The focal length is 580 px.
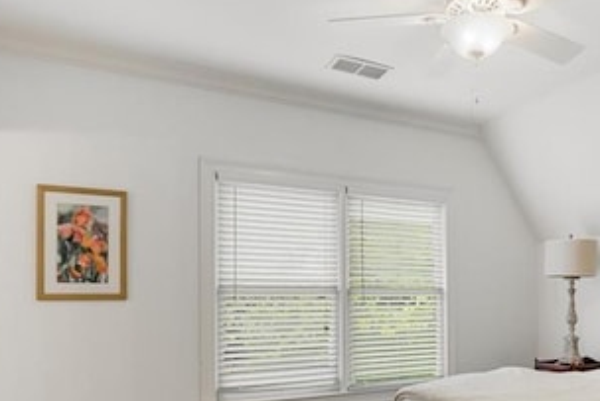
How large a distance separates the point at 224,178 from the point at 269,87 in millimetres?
736

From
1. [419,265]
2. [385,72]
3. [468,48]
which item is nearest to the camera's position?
[468,48]

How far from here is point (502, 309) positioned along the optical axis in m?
5.01

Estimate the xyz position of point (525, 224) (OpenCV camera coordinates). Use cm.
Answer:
(216, 21, 525)

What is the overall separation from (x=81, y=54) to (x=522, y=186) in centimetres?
351

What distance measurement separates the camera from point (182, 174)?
420 centimetres

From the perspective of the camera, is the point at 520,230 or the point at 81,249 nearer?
the point at 81,249

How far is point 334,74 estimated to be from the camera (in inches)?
163

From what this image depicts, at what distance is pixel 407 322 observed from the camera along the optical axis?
472 cm

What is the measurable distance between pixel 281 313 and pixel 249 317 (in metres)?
0.24

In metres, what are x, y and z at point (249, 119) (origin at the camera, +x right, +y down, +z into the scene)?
(-0.32, -0.55, 4.44)

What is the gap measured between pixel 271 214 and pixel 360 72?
3.92 feet

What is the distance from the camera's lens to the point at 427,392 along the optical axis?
295 cm

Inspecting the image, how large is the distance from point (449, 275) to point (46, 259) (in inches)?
117

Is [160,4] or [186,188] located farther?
[186,188]

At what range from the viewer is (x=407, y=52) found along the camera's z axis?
12.2ft

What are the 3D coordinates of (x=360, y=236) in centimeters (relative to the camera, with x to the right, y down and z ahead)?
(50, 29, 464)

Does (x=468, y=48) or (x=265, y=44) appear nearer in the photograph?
(x=468, y=48)

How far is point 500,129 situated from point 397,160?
0.94 metres

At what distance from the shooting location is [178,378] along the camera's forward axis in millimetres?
3972

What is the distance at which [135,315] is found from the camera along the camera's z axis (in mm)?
3952

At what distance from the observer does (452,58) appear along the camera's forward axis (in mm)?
3494

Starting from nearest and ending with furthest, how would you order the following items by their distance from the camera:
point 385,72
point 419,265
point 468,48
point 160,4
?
point 468,48, point 160,4, point 385,72, point 419,265
